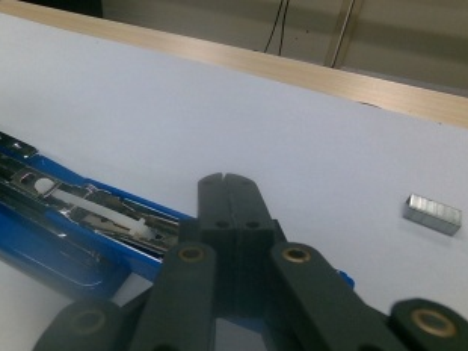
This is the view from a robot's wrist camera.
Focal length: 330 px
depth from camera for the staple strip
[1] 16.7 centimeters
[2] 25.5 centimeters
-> 1
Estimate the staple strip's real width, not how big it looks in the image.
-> 1.4 centimeters
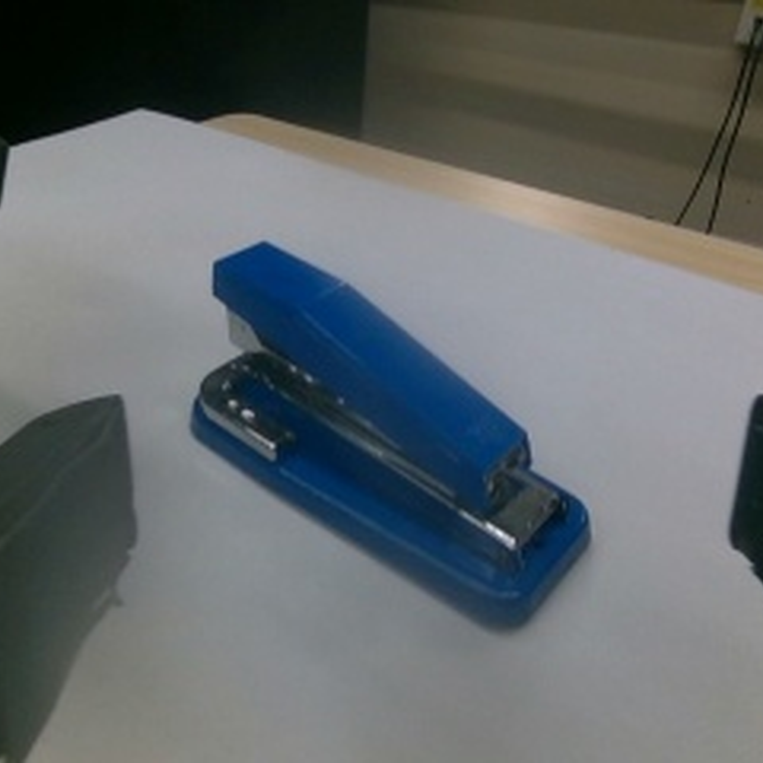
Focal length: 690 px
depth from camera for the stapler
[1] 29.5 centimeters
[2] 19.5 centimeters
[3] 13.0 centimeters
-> 2
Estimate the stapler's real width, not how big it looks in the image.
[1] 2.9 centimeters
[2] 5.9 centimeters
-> 2
